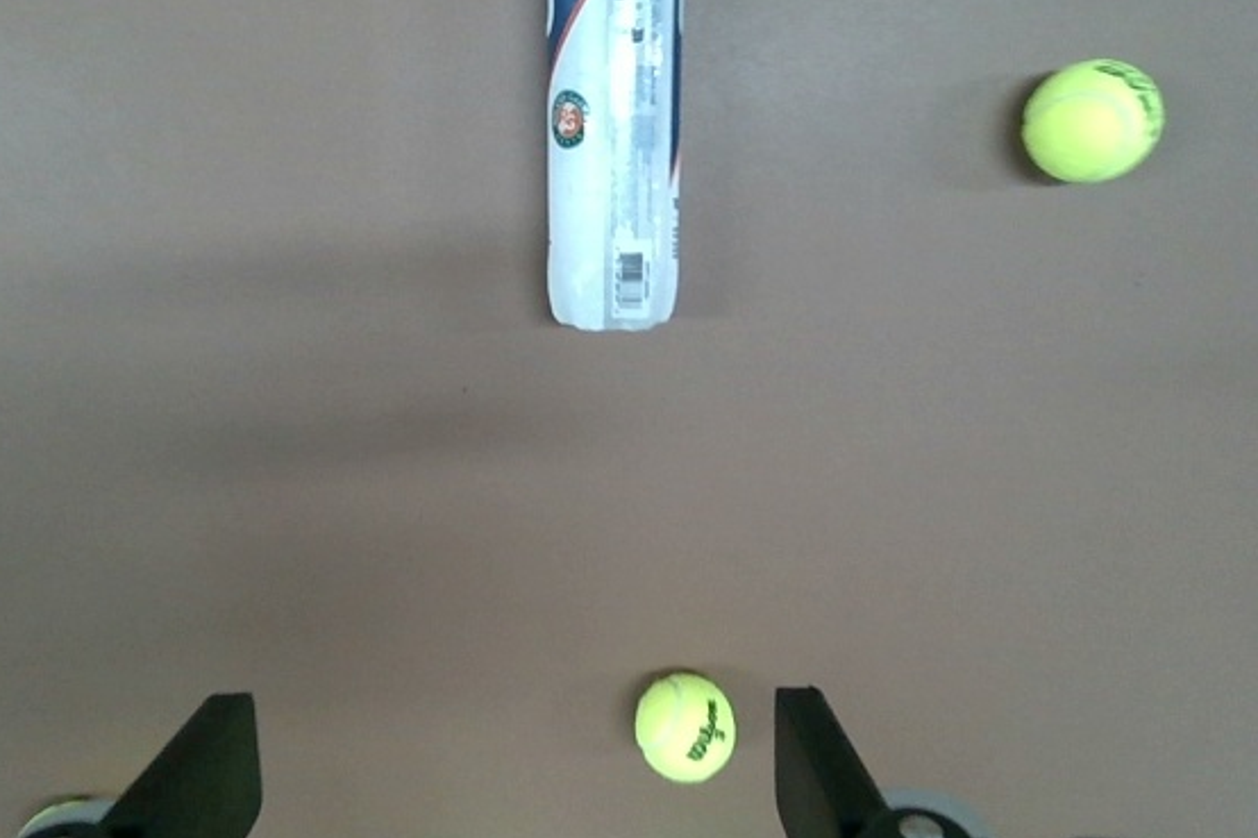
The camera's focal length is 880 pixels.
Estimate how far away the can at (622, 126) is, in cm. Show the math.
Actual size: about 6.9 cm
Endpoints: (548, 126), (677, 126)
Size in pixels = 677 - 548 = 129 px
Depth = focal length * actual size / size in pixels = 880 * 6.9 / 129 = 47.1 cm
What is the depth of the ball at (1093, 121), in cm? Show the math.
Actual size: about 6.4 cm
Endpoints: (1093, 60), (1093, 180)
Size in pixels = 180 - 60 = 120 px
Depth = focal length * actual size / size in pixels = 880 * 6.4 / 120 = 46.9 cm
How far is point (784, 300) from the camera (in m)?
0.553
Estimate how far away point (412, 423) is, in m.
0.578
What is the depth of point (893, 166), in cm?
52.9
